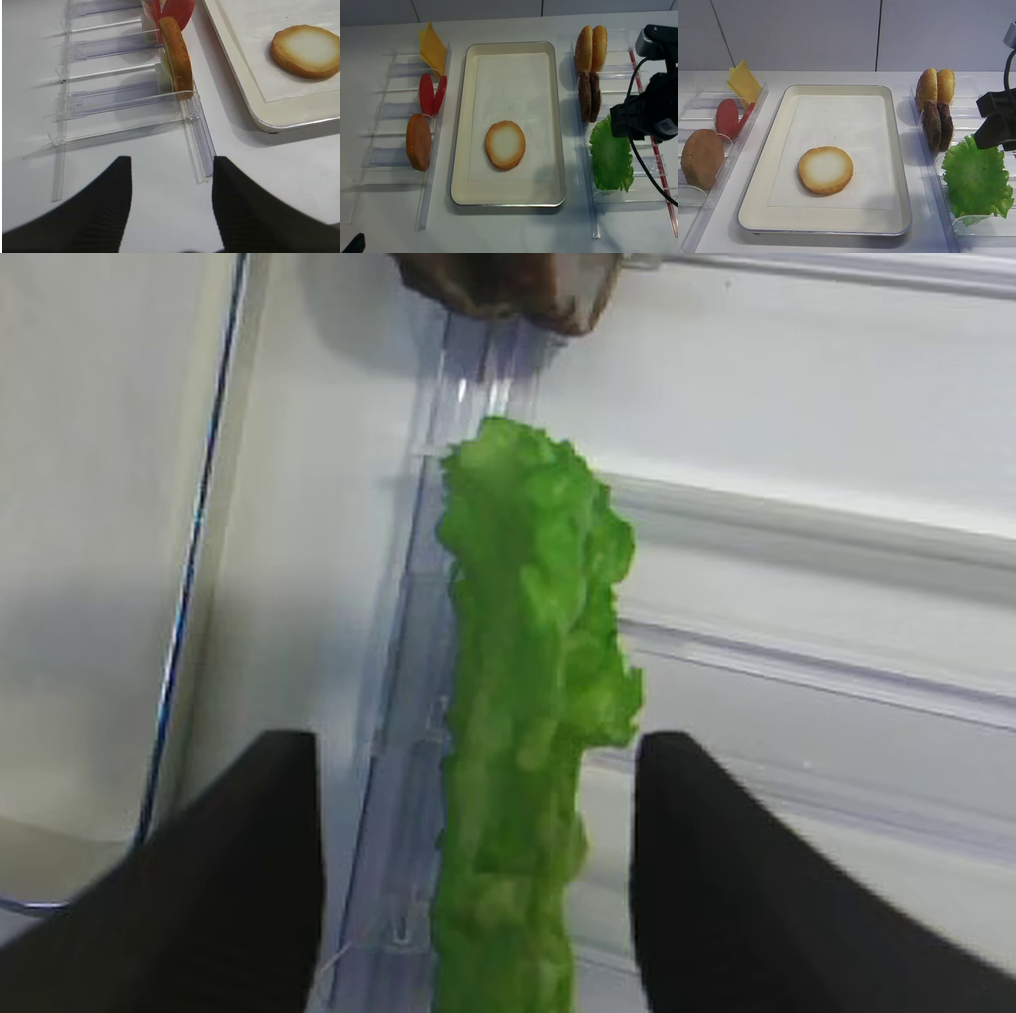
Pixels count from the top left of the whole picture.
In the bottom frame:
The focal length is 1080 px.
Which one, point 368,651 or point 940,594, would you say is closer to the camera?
point 940,594

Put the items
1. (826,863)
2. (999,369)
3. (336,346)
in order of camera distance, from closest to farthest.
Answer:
(826,863), (999,369), (336,346)

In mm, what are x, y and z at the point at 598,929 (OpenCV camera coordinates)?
(20, 67, 250)

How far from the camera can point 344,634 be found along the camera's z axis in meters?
0.260

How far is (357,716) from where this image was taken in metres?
0.261

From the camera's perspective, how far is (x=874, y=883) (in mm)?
235

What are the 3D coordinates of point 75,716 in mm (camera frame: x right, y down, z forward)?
(-110, 21, 277)

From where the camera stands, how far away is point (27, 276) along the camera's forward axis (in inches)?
10.65

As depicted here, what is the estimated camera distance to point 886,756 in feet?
0.764

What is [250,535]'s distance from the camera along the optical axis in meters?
0.265

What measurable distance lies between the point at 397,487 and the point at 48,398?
0.313 feet

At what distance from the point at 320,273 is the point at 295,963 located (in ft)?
0.626

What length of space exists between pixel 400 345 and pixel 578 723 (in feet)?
0.448

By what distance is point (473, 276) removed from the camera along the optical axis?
0.183m

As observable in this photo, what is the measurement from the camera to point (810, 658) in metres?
0.235

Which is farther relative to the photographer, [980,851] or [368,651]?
[368,651]

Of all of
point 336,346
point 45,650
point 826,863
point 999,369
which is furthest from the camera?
point 45,650

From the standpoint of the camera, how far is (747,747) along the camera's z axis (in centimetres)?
24.0

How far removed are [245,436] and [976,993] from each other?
0.740 ft

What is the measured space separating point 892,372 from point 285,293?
0.140 meters

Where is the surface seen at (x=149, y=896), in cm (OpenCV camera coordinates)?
(-2.6, 1.9, 8.2)

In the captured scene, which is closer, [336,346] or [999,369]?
[999,369]

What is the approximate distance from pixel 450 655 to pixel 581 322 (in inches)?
3.48
